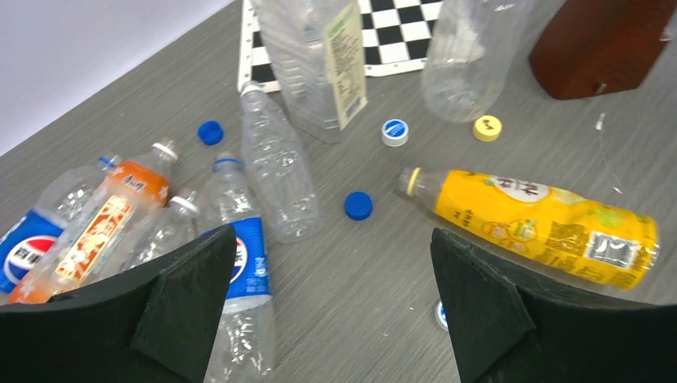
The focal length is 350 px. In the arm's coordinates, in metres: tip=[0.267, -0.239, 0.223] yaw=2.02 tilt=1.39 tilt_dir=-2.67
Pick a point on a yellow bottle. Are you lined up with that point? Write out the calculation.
Yellow bottle: at (588, 238)
Spot straight below the gripper: (360, 317)
Error right in the picture ~ 0.192 m
Error up in the picture ~ 0.046 m
Picture right, in the arm's axes = (cos(yaw), sin(yaw)) = (cos(2.02), sin(2.02)) = (-0.434, 0.901)
Picture up, in the arm's axes = (-sin(yaw), cos(yaw)) = (-0.901, -0.434)
Move = error right * picture right + error up * picture up = 0.192 * (-0.434, 0.901) + 0.046 * (-0.901, -0.434) = (-0.125, 0.153) m
New position = tip + move = (0.267, -0.239) + (-0.125, 0.153) = (0.142, -0.086) m
Distance to move = sqrt((-0.125)**2 + 0.153**2) = 0.198 m
Lined up (within 0.02 m)? 0.198 >= 0.02, so no
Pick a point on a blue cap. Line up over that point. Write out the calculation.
Blue cap: at (358, 205)
Spot straight below the gripper: (360, 317)
Error right in the picture ~ 0.003 m
Error up in the picture ~ 0.112 m
Picture right, in the arm's axes = (cos(yaw), sin(yaw)) = (cos(2.02), sin(2.02)) = (-0.434, 0.901)
Picture up, in the arm's axes = (-sin(yaw), cos(yaw)) = (-0.901, -0.434)
Move = error right * picture right + error up * picture up = 0.003 * (-0.434, 0.901) + 0.112 * (-0.901, -0.434) = (-0.102, -0.046) m
New position = tip + move = (0.267, -0.239) + (-0.102, -0.046) = (0.165, -0.285) m
Distance to move = sqrt((-0.102)**2 + (-0.046)**2) = 0.112 m
Lined up already (within 0.02 m)? 0.112 >= 0.02, so no
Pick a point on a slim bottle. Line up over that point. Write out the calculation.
Slim bottle: at (128, 199)
Spot straight below the gripper: (360, 317)
Error right in the picture ~ -0.230 m
Error up in the picture ~ 0.110 m
Picture right, in the arm's axes = (cos(yaw), sin(yaw)) = (cos(2.02), sin(2.02)) = (-0.434, 0.901)
Picture up, in the arm's axes = (-sin(yaw), cos(yaw)) = (-0.901, -0.434)
Move = error right * picture right + error up * picture up = -0.230 * (-0.434, 0.901) + 0.110 * (-0.901, -0.434) = (0.001, -0.255) m
New position = tip + move = (0.267, -0.239) + (0.001, -0.255) = (0.268, -0.494) m
Distance to move = sqrt(0.001**2 + (-0.255)**2) = 0.255 m
Lined up already (within 0.02 m)? 0.255 >= 0.02, so no
